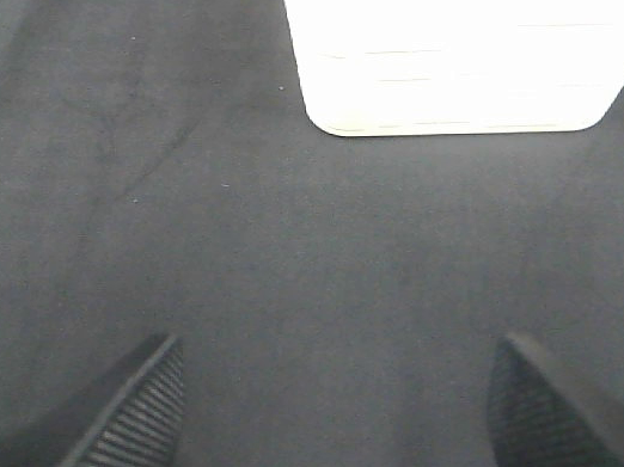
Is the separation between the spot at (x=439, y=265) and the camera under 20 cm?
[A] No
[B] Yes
[A] No
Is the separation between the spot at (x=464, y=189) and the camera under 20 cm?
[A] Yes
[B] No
[B] No
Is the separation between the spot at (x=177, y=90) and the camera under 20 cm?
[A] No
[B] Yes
[A] No
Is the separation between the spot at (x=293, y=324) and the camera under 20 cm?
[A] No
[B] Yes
[A] No
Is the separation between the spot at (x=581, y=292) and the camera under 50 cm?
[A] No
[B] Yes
[B] Yes
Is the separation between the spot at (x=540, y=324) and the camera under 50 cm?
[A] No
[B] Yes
[B] Yes
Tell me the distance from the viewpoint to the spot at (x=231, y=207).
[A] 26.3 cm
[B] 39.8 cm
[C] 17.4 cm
[B] 39.8 cm
